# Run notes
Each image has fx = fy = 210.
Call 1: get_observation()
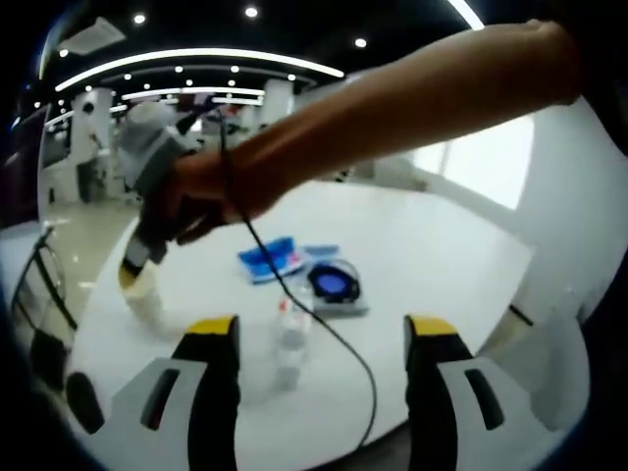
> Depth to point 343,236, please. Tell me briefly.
64.0 centimeters, roughly.
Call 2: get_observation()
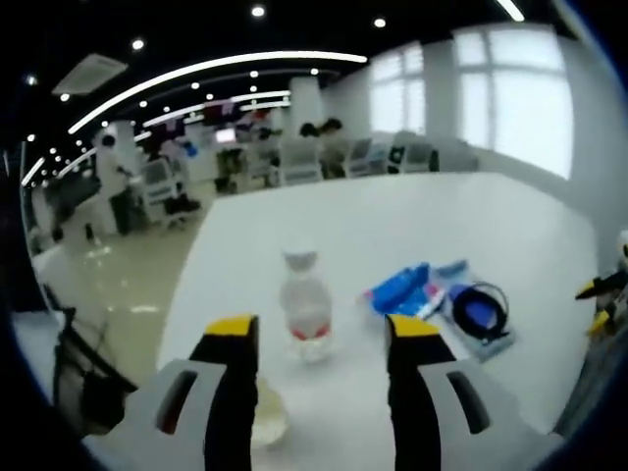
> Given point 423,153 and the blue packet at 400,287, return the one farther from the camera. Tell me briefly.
I'd go with point 423,153.
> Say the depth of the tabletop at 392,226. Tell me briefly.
58.1 centimeters.
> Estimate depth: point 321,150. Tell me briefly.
230.9 centimeters or so.
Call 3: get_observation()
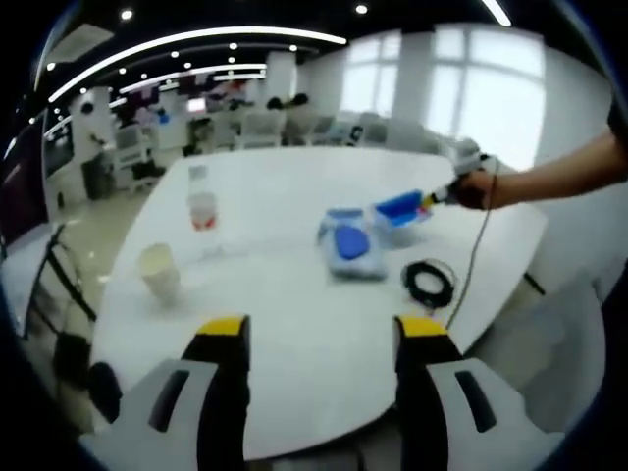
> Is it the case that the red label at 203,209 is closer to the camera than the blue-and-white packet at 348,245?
Yes
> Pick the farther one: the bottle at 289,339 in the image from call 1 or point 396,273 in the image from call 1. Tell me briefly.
It would be point 396,273 in the image from call 1.
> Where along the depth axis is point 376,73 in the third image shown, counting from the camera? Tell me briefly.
Somewhere near 286.8 centimeters.
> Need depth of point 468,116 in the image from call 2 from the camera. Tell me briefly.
About 190.8 centimeters.
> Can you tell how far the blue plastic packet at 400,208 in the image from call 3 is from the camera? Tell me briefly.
Maybe 45.3 centimeters.
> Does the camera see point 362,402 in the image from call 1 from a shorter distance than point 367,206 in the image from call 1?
Yes
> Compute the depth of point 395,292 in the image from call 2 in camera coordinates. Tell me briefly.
About 29.9 centimeters from the camera.
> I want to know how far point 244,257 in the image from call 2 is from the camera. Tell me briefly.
46.9 centimeters or so.
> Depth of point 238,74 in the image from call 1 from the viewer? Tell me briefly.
Approximately 414.0 centimeters.
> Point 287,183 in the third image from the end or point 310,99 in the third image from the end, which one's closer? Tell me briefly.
Closer: point 287,183 in the third image from the end
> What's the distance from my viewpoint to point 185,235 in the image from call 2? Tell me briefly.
Roughly 221.1 centimeters.
